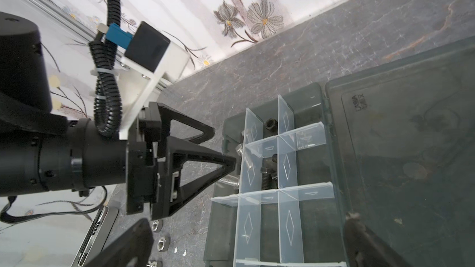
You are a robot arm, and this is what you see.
1. Compute the lateral displacement of the silver nut @ column 164, row 241 from the center of the fingertips.
Left 16.6 centimeters.
2. Distance of the silver nut @ column 164, row 241 from the lens?
39.9 centimeters.
